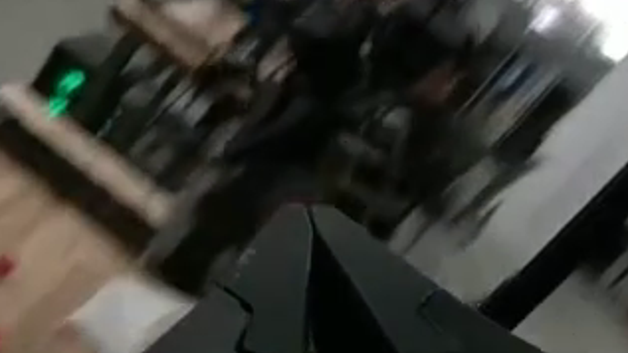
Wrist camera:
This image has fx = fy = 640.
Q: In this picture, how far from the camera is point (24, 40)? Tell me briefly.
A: The camera is separated from point (24, 40) by 3.142 m.
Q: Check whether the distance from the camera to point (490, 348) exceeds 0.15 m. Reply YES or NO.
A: NO
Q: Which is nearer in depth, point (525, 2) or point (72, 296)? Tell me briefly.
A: Point (525, 2) and point (72, 296) differ in depth, and the closer of them is point (72, 296).
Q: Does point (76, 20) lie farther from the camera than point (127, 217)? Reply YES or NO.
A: YES
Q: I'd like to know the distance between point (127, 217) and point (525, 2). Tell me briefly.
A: The direct distance between point (127, 217) and point (525, 2) works out to 3.802 m.
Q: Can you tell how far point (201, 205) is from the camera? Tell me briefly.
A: The z-distance from the camera to point (201, 205) is 0.875 m.
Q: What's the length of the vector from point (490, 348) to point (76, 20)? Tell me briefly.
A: Taking depth into account, point (490, 348) and point (76, 20) are 4.159 m apart.
